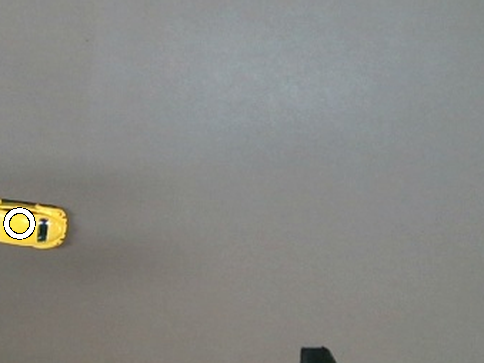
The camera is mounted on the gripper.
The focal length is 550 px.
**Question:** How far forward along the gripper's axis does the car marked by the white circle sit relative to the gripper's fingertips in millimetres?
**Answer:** 406 mm

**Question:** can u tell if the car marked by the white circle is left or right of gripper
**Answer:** Left

